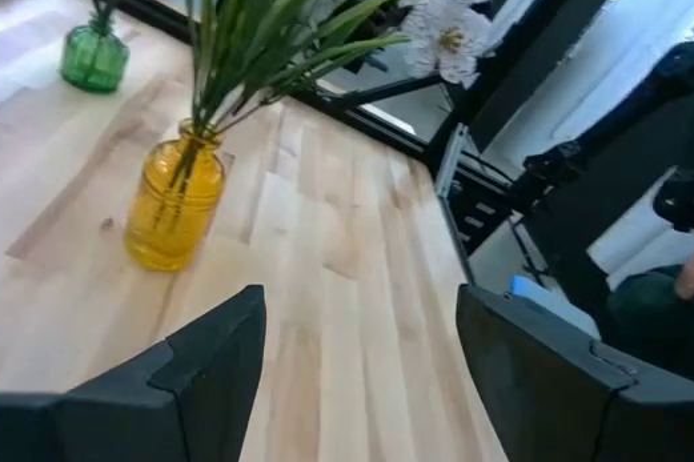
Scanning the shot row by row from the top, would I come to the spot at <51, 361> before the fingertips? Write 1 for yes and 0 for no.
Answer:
0
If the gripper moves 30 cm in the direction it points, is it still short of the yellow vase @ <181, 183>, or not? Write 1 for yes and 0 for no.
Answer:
0
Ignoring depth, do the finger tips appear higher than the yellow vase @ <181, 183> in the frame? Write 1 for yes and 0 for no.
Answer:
0
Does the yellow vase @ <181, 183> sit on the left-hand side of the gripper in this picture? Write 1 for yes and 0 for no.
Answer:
1
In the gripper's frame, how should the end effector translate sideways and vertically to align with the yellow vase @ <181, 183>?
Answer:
left: 12.1 cm and down: 2.4 cm
